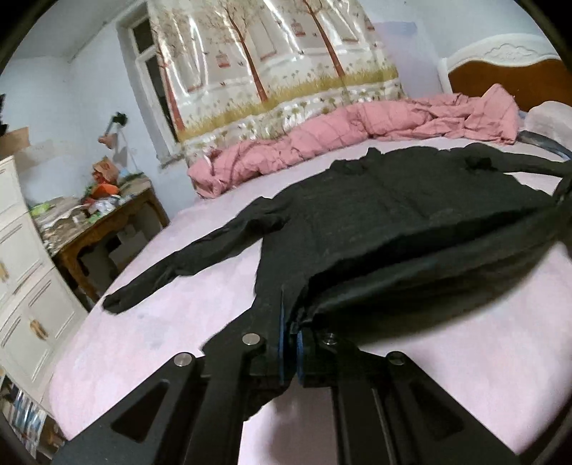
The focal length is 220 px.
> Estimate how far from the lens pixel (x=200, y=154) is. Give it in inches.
About 47.8in from the camera.
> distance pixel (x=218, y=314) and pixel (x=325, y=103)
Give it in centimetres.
Estimated: 125.4cm.
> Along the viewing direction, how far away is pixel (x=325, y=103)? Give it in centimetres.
Approximately 109.3cm.
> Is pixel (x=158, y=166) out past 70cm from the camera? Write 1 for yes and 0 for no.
1
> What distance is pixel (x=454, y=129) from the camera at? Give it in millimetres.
Estimated at 622mm.
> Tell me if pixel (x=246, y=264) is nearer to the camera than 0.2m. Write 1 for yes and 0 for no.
0
